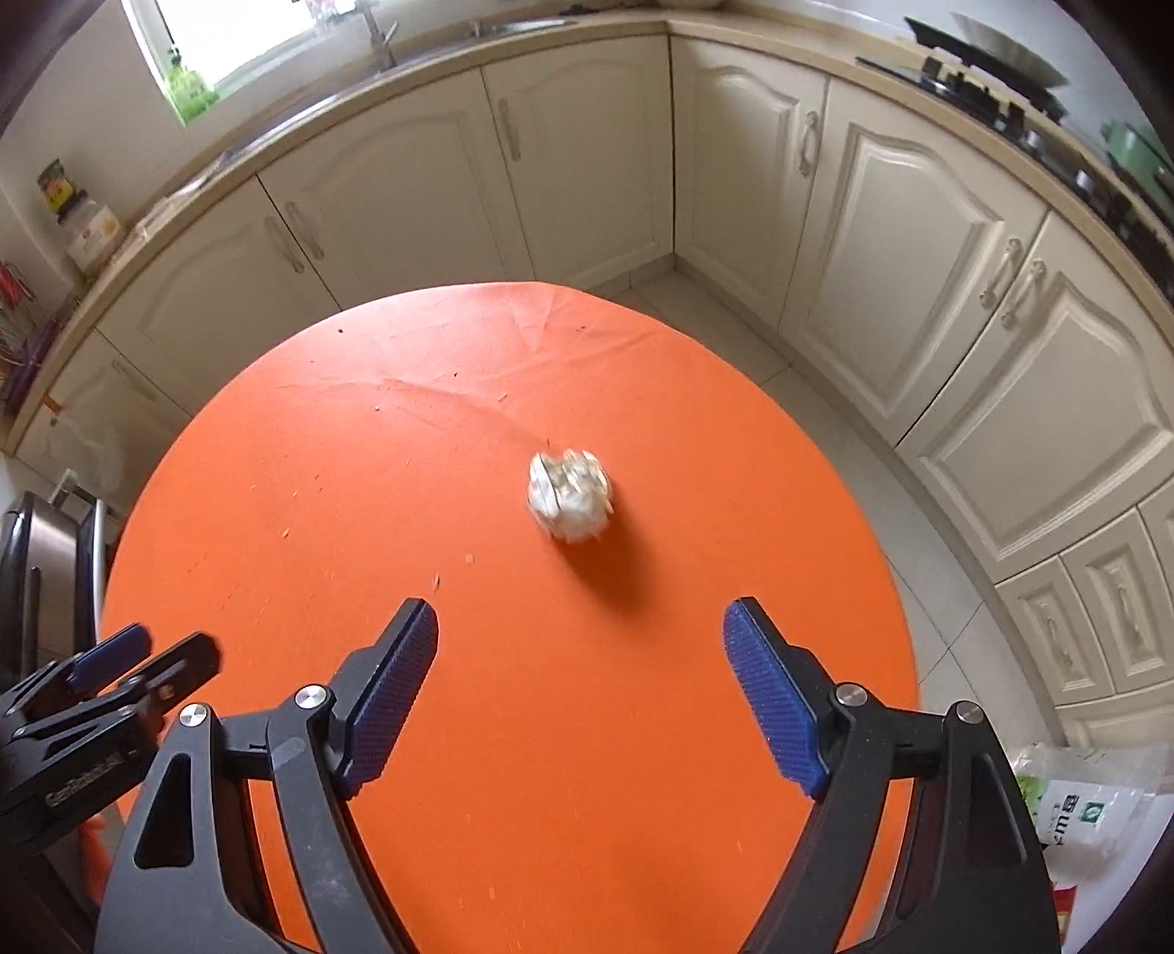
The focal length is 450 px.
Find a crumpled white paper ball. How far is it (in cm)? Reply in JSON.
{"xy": [571, 496], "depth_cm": 17.3}
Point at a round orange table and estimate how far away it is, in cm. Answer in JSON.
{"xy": [441, 588], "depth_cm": 19.4}
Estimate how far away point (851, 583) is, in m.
0.167
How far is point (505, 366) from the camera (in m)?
0.244
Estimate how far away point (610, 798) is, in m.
0.146
